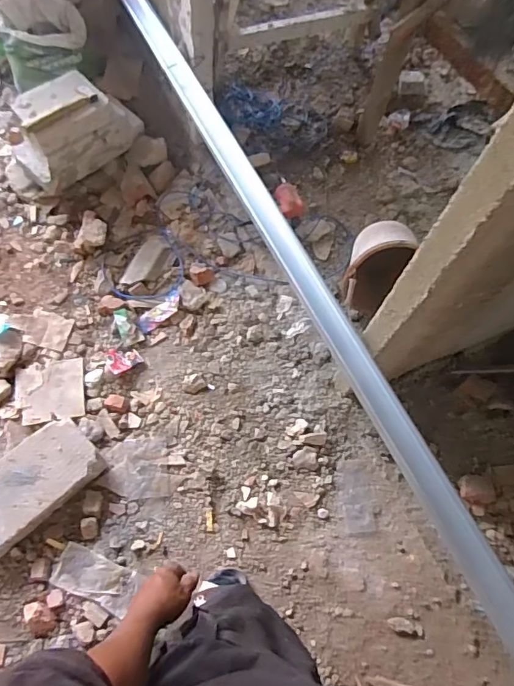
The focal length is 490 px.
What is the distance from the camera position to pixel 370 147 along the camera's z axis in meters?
1.895

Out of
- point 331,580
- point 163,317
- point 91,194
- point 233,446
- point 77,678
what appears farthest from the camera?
point 91,194

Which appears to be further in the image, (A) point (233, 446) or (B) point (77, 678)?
(A) point (233, 446)

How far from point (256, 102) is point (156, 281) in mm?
859

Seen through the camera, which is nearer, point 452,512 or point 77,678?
point 77,678

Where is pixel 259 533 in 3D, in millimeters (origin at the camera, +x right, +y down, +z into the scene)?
(5, 527, 1317)

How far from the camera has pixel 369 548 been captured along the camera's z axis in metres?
1.307

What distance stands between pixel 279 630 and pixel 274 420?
0.764 m

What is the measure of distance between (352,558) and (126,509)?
634 mm

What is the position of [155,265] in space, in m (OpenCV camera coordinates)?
(-0.352, -0.261, 1.671)

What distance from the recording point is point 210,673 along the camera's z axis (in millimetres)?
466

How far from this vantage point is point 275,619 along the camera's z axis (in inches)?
29.32

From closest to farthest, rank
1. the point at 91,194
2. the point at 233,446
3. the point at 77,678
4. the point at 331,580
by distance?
the point at 77,678, the point at 331,580, the point at 233,446, the point at 91,194

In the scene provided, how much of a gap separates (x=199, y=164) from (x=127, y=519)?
1.268 m

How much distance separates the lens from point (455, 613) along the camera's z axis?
1241 millimetres

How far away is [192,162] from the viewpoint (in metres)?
1.835

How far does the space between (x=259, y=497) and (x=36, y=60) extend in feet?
5.448

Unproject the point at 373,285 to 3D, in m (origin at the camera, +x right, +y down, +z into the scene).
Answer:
(0.367, -0.175, 1.584)

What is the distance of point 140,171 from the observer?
1.788 m

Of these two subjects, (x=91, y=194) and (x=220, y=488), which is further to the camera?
(x=91, y=194)

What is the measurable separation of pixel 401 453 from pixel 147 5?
1.601 metres

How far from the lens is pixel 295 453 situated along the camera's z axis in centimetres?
141.4

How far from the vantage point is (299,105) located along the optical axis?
199.4cm
